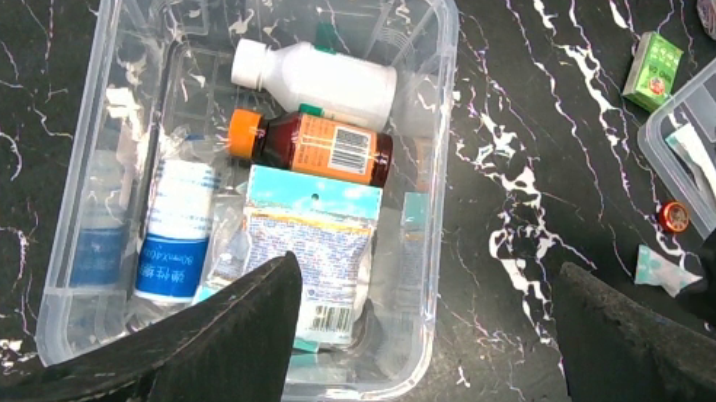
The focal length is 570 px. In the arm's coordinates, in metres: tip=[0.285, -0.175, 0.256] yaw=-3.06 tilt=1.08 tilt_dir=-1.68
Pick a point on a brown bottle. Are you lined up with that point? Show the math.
Brown bottle: at (297, 142)
Spot straight below the gripper: (316, 287)
Error right in the picture ≈ -0.015 m
Error up in the picture ≈ 0.087 m
Picture right, in the arm's axes = (cos(yaw), sin(yaw)) = (cos(-3.06), sin(-3.06)) = (-0.997, -0.082)
Picture up, in the arm's axes = (-sin(yaw), cos(yaw)) = (0.082, -0.997)
Move = error right · picture right + error up · picture up = -0.015 · (-0.997, -0.082) + 0.087 · (0.082, -0.997) = (0.022, -0.086) m
Goal = tip + move = (0.285, -0.175) + (0.022, -0.086) = (0.307, -0.261) m
Length of the move = √(0.022² + (-0.086)²) = 0.089 m
Lined up (within 0.02 m)? 0.089 ≥ 0.02, so no
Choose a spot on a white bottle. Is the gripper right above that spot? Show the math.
White bottle: at (345, 88)
Spot straight below the gripper: (316, 287)
Error right in the picture ≈ 0.012 m
Error up in the picture ≈ 0.123 m
Picture right, in the arm's axes = (cos(yaw), sin(yaw)) = (cos(-3.06), sin(-3.06)) = (-0.997, -0.082)
Picture up, in the arm's axes = (-sin(yaw), cos(yaw)) = (0.082, -0.997)
Move = error right · picture right + error up · picture up = 0.012 · (-0.997, -0.082) + 0.123 · (0.082, -0.997) = (-0.002, -0.124) m
Goal = tip + move = (0.285, -0.175) + (-0.002, -0.124) = (0.283, -0.299) m
Length of the move = √((-0.002)² + (-0.124)²) = 0.124 m
Lined up (within 0.02 m)? 0.124 ≥ 0.02, so no
